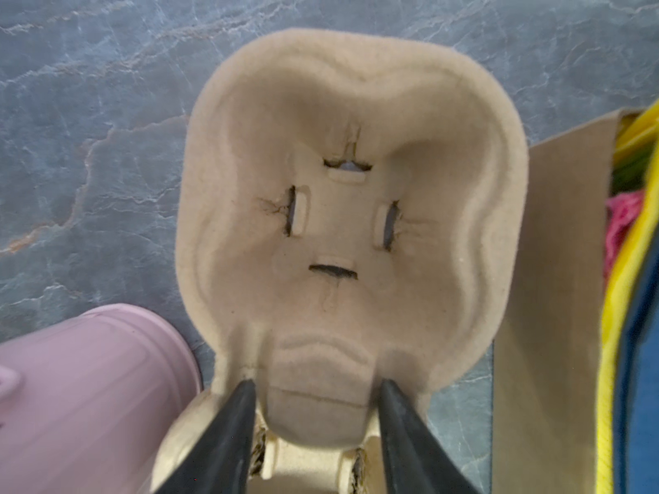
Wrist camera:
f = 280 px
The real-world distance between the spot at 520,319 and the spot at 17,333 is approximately 261 mm.
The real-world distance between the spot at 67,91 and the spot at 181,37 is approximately 70 mm.
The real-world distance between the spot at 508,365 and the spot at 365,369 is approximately 81 mm.
